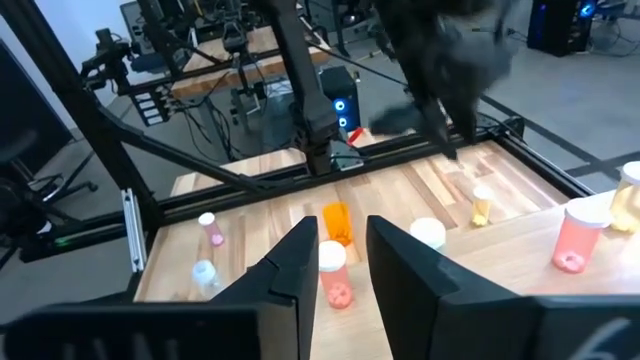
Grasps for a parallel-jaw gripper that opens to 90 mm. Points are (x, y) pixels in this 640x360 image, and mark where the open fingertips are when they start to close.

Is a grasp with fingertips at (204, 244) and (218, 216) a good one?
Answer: Yes

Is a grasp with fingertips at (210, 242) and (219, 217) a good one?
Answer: Yes

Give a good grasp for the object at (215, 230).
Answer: [[206, 238], [217, 221]]

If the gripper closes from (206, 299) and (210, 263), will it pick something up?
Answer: Yes

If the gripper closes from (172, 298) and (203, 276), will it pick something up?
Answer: No

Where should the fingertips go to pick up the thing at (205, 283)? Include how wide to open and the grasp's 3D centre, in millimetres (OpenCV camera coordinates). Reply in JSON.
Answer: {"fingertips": [[192, 291], [224, 270]], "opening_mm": 52, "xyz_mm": [-164, 155, 488]}

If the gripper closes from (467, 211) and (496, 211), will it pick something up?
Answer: Yes

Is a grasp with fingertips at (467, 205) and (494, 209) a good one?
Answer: Yes

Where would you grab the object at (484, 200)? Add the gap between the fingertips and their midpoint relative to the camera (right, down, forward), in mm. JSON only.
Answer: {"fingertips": [[465, 206], [497, 208]], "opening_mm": 45, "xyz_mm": [249, 46, 496]}

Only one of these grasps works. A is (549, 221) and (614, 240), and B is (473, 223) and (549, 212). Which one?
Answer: A

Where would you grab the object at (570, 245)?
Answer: [[542, 226], [618, 250]]

